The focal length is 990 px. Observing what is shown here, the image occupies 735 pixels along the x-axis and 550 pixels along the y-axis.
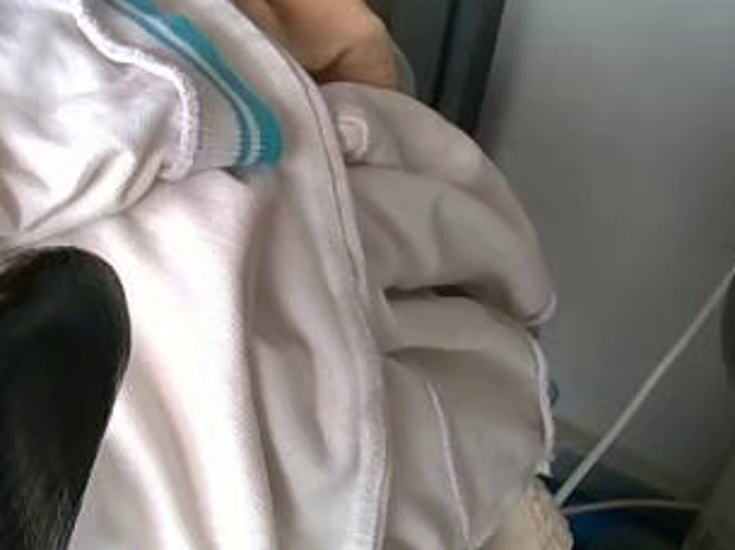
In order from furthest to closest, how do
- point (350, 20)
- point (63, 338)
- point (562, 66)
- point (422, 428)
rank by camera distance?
point (562, 66)
point (350, 20)
point (422, 428)
point (63, 338)

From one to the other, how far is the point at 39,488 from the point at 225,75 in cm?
17.9

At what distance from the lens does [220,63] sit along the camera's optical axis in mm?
252

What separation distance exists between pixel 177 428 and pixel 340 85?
0.15m

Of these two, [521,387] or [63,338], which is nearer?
[63,338]

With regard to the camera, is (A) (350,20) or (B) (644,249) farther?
(B) (644,249)

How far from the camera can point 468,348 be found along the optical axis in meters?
0.32

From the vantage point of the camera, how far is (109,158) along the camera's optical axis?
214 millimetres

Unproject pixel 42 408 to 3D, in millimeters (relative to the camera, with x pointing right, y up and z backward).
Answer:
(-26, -11, -81)

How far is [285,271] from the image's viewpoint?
0.24 meters

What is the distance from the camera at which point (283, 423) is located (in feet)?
0.76

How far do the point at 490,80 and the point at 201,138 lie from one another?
0.71 metres

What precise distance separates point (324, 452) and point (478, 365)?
0.333 ft

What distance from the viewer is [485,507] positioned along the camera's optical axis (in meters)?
0.30

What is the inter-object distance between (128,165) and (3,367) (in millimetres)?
145

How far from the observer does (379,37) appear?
35.2 centimetres

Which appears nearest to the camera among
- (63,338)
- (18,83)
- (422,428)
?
(63,338)

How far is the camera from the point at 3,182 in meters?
0.21

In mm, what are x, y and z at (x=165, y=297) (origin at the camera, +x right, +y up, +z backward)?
(-45, -5, -221)

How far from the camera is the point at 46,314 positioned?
86mm

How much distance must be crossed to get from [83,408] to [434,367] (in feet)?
0.70

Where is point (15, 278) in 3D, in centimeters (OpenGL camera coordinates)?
(-3.2, 0.0, -8.9)

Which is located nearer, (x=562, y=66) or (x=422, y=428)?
(x=422, y=428)
